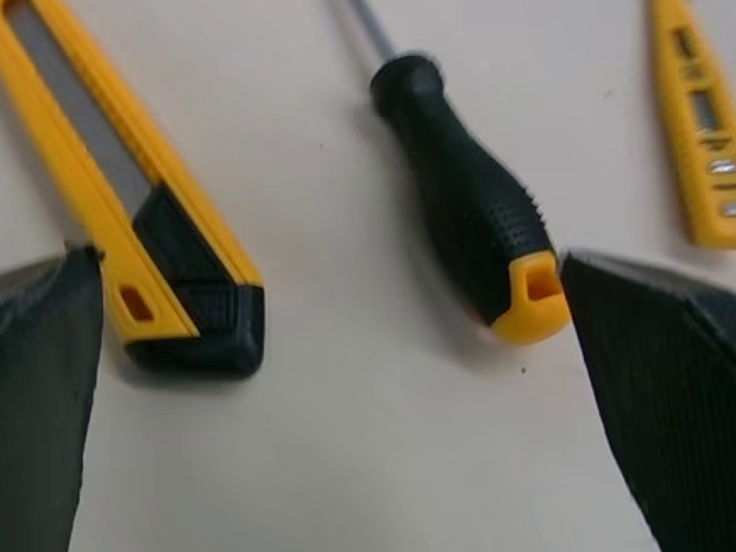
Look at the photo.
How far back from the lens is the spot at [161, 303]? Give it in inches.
5.8

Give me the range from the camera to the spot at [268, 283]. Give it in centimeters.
16.2

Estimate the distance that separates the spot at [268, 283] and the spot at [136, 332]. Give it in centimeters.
3.4

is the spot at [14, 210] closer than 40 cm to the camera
Yes

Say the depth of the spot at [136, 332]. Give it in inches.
5.7

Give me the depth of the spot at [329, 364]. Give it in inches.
6.2

